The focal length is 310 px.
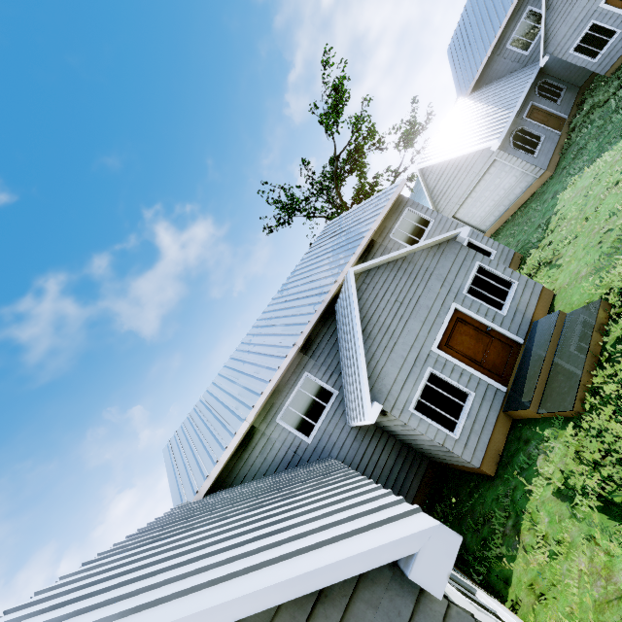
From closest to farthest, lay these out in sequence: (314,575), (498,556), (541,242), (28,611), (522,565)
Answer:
(314,575) < (28,611) < (522,565) < (498,556) < (541,242)

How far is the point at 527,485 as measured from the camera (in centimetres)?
648

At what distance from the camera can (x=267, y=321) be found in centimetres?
1555

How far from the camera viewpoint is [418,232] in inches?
551

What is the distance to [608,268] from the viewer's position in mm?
8156

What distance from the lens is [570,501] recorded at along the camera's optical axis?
5.59 metres

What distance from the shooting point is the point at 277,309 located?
15.6 m

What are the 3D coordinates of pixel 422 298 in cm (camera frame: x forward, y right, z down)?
(939, 336, -37)

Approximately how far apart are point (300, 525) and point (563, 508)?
5132mm

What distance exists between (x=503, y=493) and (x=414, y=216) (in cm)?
1120

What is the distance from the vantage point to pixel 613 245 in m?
8.12

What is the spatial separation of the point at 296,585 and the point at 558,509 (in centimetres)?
585

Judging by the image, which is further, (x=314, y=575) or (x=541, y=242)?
(x=541, y=242)

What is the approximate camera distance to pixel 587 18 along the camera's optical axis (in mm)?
14703

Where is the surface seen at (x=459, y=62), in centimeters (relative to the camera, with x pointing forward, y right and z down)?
(2295, 1094, -1833)

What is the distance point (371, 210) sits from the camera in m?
14.7

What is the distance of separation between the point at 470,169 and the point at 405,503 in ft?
65.5

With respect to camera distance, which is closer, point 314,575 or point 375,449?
point 314,575

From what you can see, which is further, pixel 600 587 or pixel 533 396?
pixel 533 396

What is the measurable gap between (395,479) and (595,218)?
34.9 feet

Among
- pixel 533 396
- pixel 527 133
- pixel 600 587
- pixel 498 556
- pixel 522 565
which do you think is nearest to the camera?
pixel 600 587

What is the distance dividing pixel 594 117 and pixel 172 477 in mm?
24511

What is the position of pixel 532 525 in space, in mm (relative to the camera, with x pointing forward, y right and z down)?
(5938, 4221, 4091)
